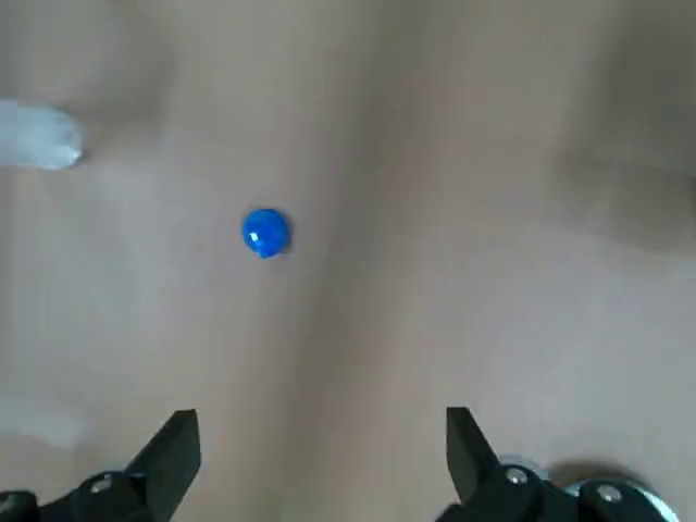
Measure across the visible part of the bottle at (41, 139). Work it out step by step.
Real size: about 8.2 cm
Opposite edges: (41, 107), (41, 169)
Size in pixels = 169 - 107 = 62 px
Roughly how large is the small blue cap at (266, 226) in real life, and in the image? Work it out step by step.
Real size: about 7.0 cm
Opposite edges: (266, 208), (266, 258)
Size in pixels = 258 - 208 = 50 px
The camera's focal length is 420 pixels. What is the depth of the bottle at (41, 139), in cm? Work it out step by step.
Depth = focal length * real size / size in pixels = 420 * 8.2 / 62 = 55.5 cm
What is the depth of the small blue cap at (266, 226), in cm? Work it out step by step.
Depth = focal length * real size / size in pixels = 420 * 7.0 / 50 = 58.8 cm
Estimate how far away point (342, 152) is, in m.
0.572
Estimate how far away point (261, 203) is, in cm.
59.8
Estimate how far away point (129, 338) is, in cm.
65.8
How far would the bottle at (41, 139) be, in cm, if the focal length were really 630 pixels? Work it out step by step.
Depth = focal length * real size / size in pixels = 630 * 8.2 / 62 = 83.3 cm
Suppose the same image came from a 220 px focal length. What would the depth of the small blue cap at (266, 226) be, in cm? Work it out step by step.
Depth = focal length * real size / size in pixels = 220 * 7.0 / 50 = 30.8 cm
